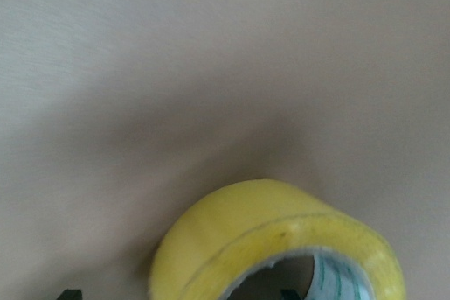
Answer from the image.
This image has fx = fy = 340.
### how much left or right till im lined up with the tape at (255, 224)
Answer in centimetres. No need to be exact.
Right by 3 cm.

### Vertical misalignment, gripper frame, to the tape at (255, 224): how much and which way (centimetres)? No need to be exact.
Up by 5 cm.

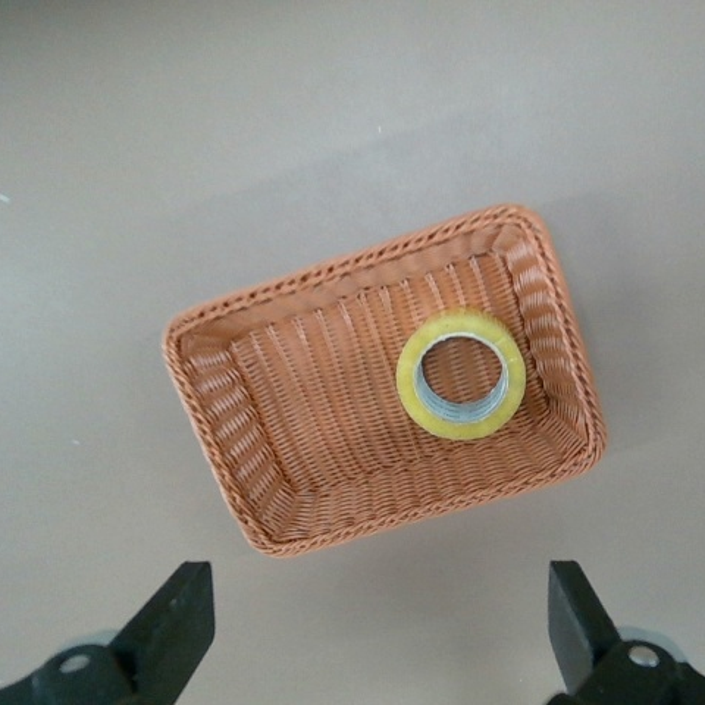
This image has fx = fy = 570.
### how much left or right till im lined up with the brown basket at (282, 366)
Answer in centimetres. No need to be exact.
Left by 12 cm.

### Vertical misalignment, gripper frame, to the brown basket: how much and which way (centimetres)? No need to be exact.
Up by 2 cm.

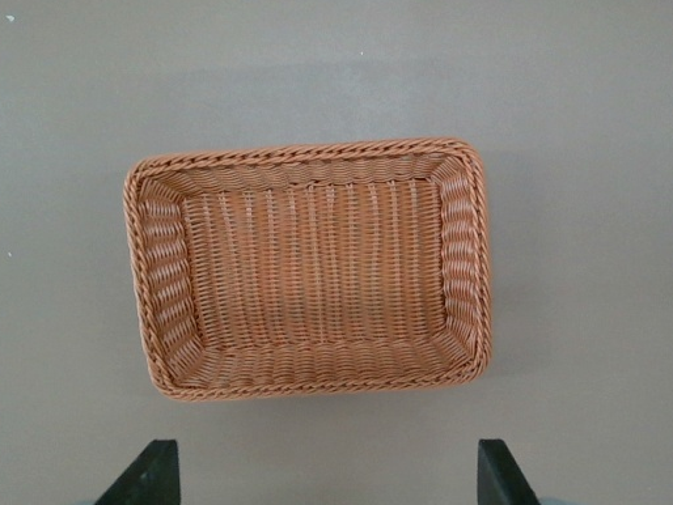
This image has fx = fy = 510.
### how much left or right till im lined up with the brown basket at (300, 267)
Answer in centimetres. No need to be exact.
Left by 6 cm.

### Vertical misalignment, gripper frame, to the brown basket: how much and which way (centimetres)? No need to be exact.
Up by 2 cm.

